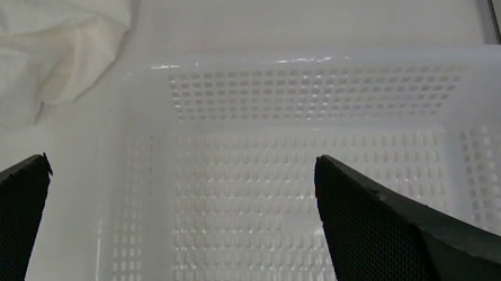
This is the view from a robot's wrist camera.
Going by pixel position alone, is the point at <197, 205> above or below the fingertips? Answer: below
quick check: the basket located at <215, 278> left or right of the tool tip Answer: right
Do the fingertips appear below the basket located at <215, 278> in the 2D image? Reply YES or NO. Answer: NO
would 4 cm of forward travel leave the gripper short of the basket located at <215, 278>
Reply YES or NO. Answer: YES
